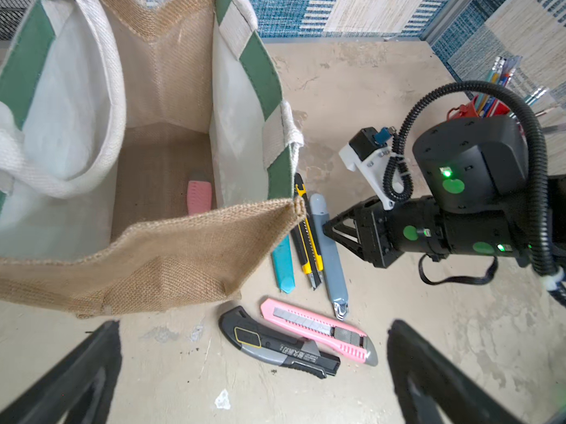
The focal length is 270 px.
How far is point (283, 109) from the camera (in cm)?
19.1
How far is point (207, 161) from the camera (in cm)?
41.3
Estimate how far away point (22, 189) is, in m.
0.168
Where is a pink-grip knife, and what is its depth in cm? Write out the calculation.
Pixel: (316, 327)
Edge pixels: (263, 302), (376, 354)
Span in the image = √((376 - 263)² + (354 - 302)²) = 124 px
True span ≈ 16.4 cm
Distance = focal length · true span / span in the image = 270 · 16.4 / 124 = 35.7 cm
